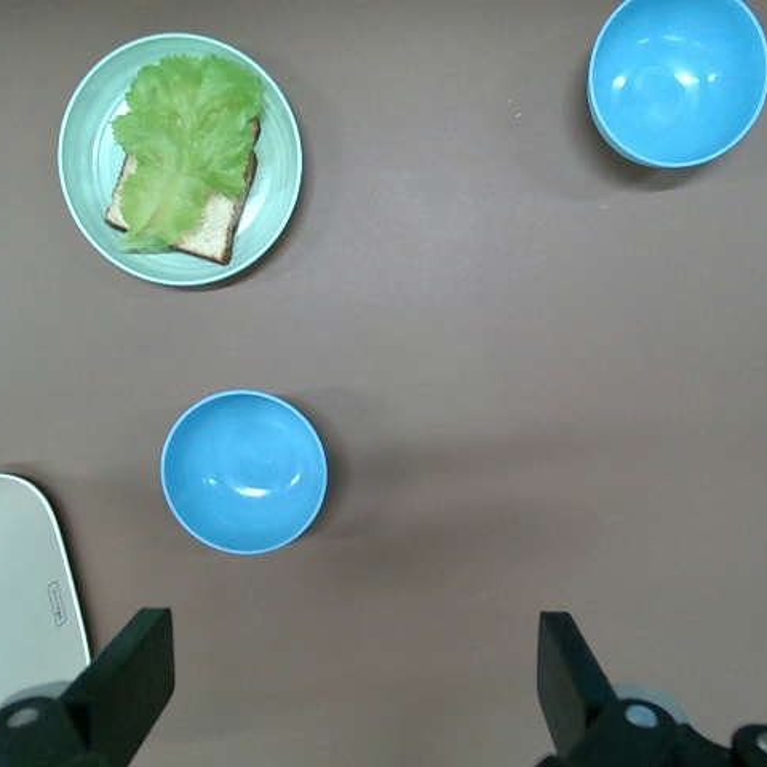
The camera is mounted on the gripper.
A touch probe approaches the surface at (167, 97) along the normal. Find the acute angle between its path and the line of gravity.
Approximately 11 degrees
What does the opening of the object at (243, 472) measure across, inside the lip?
Approximately 119 millimetres
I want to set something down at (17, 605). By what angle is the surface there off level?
Approximately 90 degrees
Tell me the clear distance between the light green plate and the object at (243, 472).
Approximately 92 millimetres
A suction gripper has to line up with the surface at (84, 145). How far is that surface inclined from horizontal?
Approximately 34 degrees
